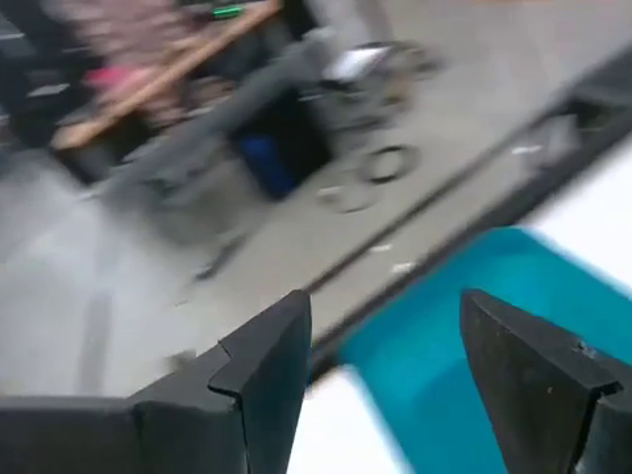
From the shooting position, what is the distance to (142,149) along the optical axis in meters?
2.581

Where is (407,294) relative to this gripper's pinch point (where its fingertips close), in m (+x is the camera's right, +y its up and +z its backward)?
(0.035, -0.013, -0.138)

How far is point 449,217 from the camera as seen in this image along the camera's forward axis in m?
1.661

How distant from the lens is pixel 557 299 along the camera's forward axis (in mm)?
242

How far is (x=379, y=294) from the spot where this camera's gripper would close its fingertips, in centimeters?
22.4

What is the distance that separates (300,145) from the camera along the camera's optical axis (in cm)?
239.2

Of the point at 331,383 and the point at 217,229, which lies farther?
the point at 217,229

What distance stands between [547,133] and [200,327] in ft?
5.292

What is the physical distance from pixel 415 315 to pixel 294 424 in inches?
6.91

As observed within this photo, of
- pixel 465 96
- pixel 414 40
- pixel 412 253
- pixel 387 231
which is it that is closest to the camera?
pixel 412 253

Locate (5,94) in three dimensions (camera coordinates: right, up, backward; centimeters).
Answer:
(-227.6, 105.2, -330.1)

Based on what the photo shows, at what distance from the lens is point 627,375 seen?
5.9cm

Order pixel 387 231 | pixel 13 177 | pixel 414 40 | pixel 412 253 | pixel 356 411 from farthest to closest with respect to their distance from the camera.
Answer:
pixel 13 177 > pixel 414 40 > pixel 387 231 > pixel 412 253 > pixel 356 411

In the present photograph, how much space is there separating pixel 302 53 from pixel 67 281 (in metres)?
2.312

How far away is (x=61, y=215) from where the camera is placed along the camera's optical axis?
4350 millimetres

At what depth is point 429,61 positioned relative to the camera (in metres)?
2.825

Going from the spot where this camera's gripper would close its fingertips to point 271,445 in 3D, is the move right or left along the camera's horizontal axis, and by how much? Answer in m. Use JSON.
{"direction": "left", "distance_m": 0.026}

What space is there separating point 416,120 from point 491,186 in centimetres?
83.2

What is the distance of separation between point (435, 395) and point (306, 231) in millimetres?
1874

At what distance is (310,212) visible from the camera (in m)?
2.228

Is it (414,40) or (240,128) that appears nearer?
(240,128)

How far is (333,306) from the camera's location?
164.5 centimetres

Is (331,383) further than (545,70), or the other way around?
(545,70)

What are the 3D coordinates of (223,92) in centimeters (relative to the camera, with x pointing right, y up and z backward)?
(-53.9, 84.5, -255.2)

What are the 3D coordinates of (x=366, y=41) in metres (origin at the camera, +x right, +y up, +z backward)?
(0.435, 1.658, -3.601)

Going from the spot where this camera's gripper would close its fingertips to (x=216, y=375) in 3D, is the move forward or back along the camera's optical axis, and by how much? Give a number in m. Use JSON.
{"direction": "back", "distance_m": 0.043}

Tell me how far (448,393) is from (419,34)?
3496 mm
